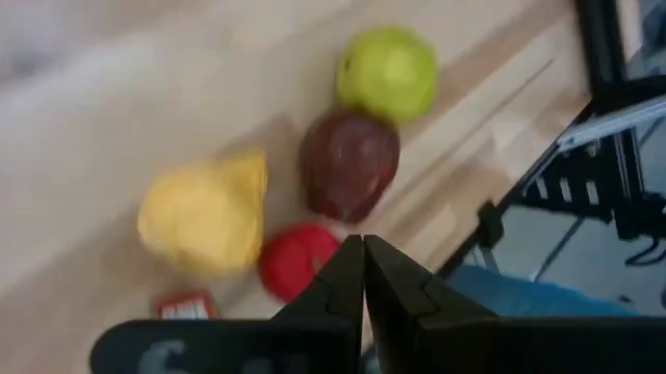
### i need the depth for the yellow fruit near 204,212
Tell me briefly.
The depth is 6.9 inches.

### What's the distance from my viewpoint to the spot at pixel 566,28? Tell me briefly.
About 18.1 inches.

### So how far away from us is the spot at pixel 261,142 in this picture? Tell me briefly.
Close to 10.0 inches.

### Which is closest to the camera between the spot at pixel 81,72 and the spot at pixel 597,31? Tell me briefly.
The spot at pixel 81,72.

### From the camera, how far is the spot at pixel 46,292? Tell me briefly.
About 7.7 inches from the camera.

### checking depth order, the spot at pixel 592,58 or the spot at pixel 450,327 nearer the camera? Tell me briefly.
The spot at pixel 450,327 is the nearer one.

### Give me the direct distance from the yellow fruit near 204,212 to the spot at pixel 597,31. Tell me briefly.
Best guess: 22.5 inches.

